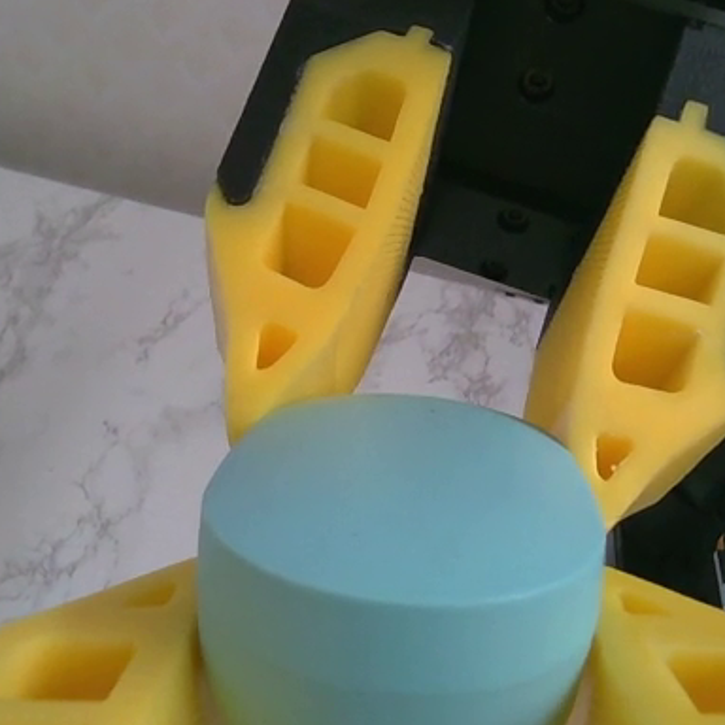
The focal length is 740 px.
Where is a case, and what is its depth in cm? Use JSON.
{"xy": [395, 625], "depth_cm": 5.6}
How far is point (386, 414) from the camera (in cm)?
8.3
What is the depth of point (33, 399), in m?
0.520
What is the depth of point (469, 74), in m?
0.133
